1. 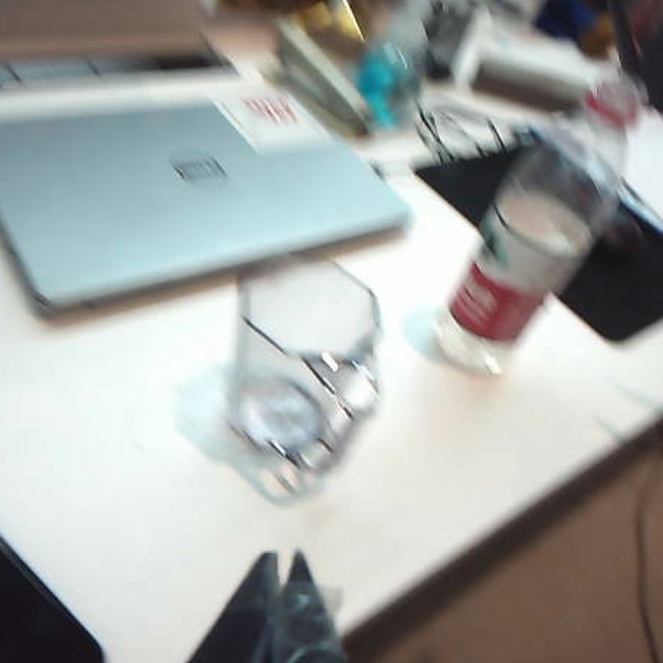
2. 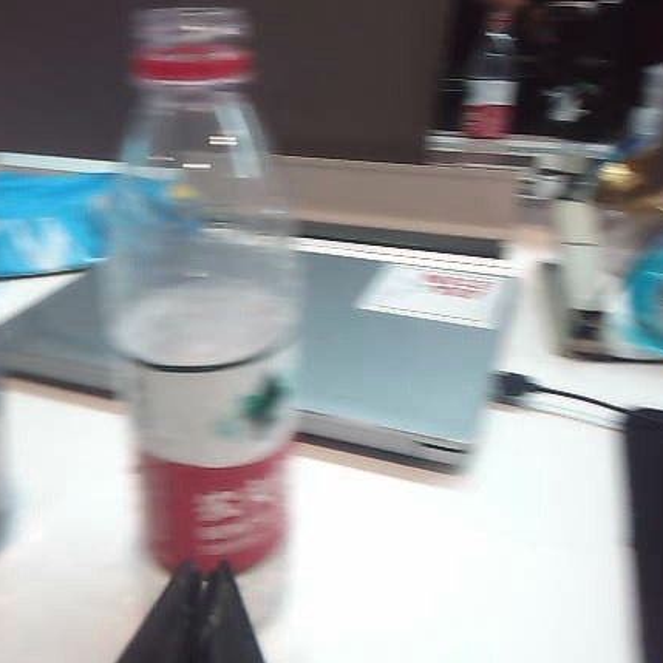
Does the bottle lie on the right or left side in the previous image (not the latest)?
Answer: Right.
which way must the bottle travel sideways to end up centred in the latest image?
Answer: Right.
